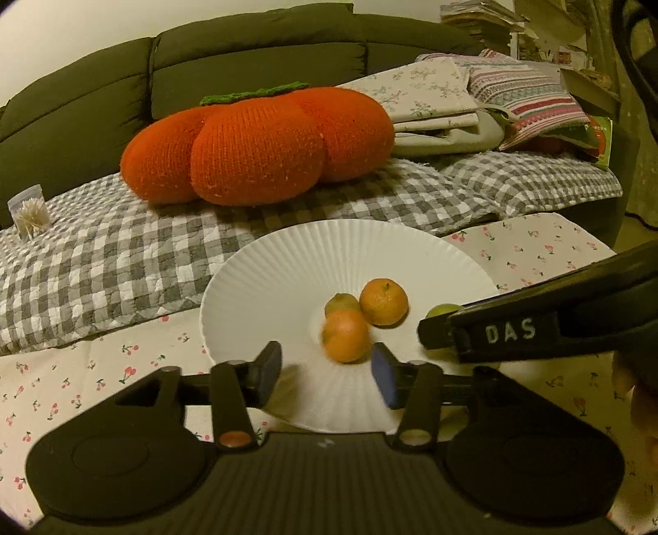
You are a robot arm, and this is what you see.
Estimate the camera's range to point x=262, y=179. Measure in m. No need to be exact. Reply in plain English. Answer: From the lens, point x=262, y=179 is about 0.25 metres away.
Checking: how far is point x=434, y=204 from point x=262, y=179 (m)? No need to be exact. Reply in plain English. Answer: Measured in 3D, the distance from point x=434, y=204 to point x=262, y=179 is 0.19 metres.
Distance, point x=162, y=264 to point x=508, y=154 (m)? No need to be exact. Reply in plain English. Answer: The vector from point x=162, y=264 to point x=508, y=154 has a length of 0.57 metres.
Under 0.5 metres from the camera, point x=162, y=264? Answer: yep
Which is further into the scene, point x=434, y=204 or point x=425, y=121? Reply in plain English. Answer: Between point x=434, y=204 and point x=425, y=121, the more distant from the lens is point x=425, y=121.
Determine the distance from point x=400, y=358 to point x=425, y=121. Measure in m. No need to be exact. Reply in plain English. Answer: From point x=400, y=358 to point x=425, y=121 it is 0.43 metres.
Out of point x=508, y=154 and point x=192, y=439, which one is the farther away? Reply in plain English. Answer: When point x=508, y=154 and point x=192, y=439 are compared by camera distance, the farther is point x=508, y=154.
